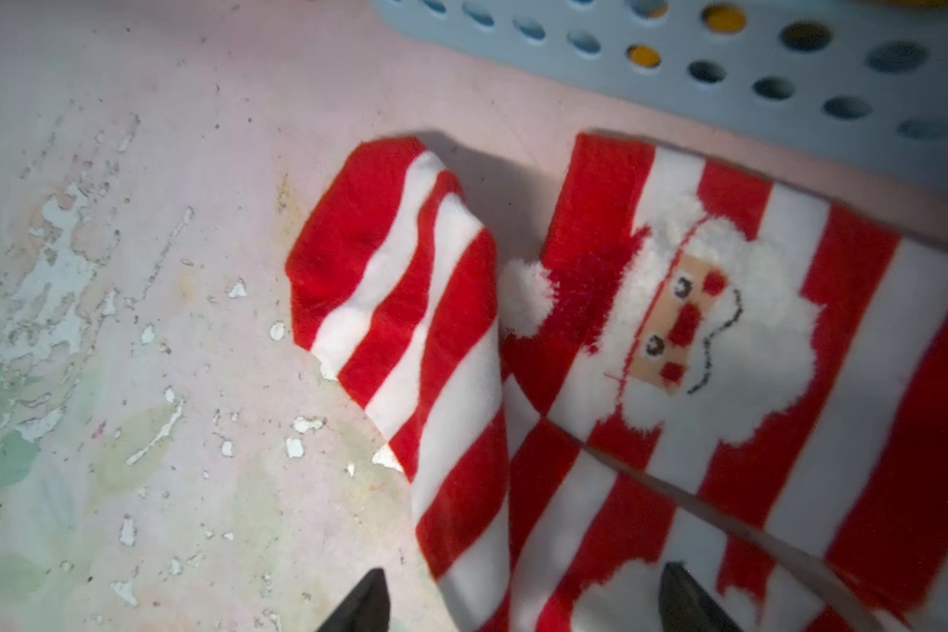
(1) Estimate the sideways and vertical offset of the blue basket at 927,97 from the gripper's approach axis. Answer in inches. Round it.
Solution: right 3 and up 4
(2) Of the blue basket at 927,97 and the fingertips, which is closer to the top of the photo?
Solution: the blue basket at 927,97
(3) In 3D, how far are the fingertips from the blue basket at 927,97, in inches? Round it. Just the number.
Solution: 5
